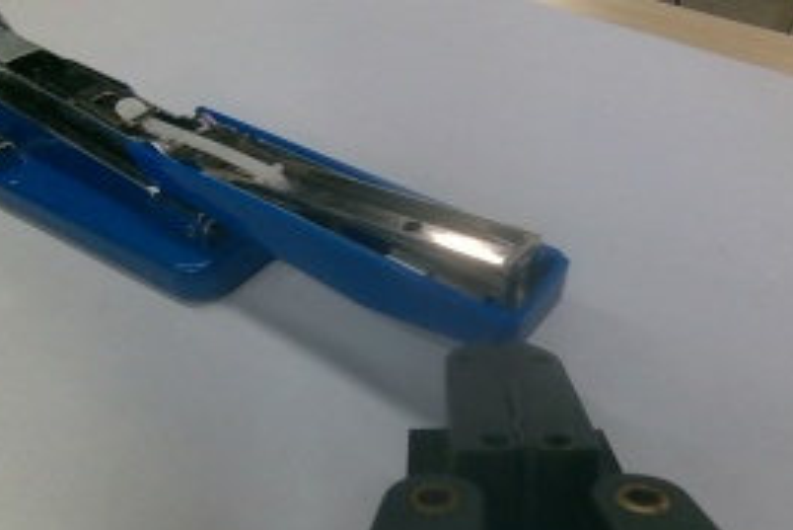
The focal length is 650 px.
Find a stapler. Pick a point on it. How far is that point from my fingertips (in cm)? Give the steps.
Where the fingertips would meet: pixel (490, 392), depth ~ 11.2 cm
Stapler: pixel (184, 196), depth ~ 16.3 cm
Ahead = object depth - fingertip depth = 16.3 - 11.2 = 5.1 cm
Right of the fingertips ~ -7.4 cm
Down from the fingertips ~ -4.7 cm
Distance = sqrt(ahead**2 + right**2 + down**2) = sqrt(5.1**2 + (-7.4)**2 + (-4.7)**2) = 10.1 cm
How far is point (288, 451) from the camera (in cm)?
14.0
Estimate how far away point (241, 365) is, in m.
0.155
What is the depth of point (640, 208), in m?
0.200
